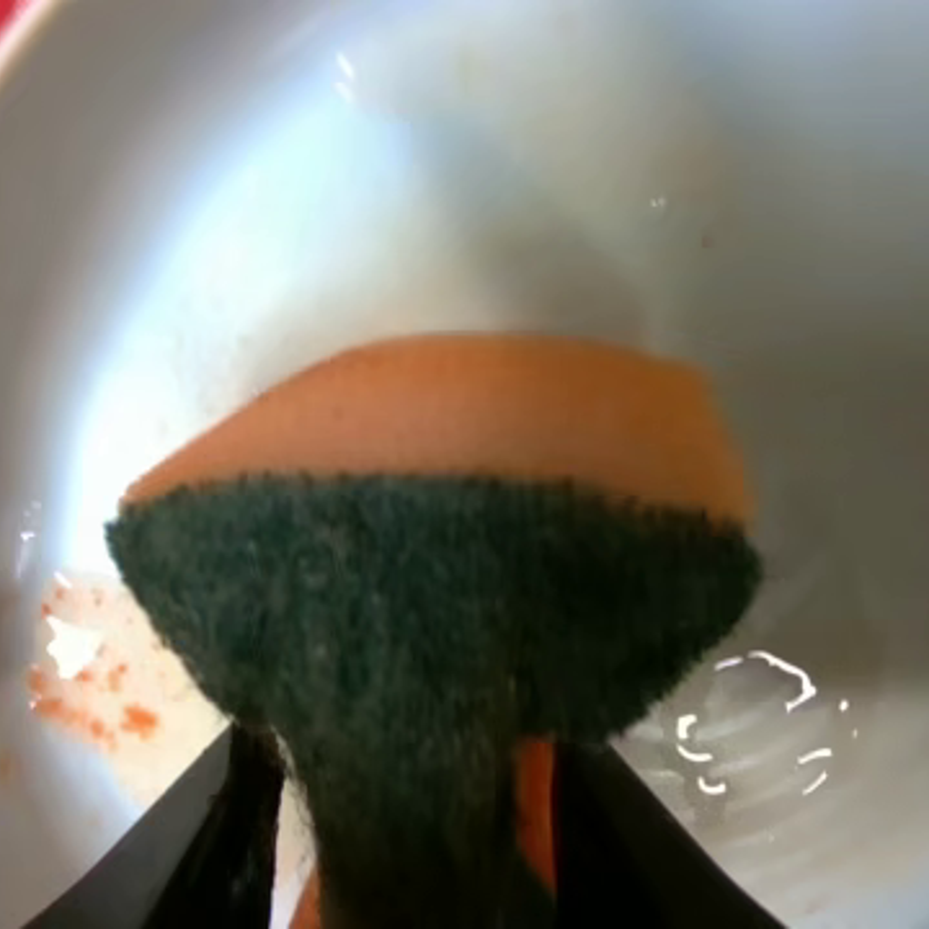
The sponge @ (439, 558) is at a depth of 7.8 centimeters.
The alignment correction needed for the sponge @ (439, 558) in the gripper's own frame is 0.3 centimeters to the right and 3.0 centimeters up.
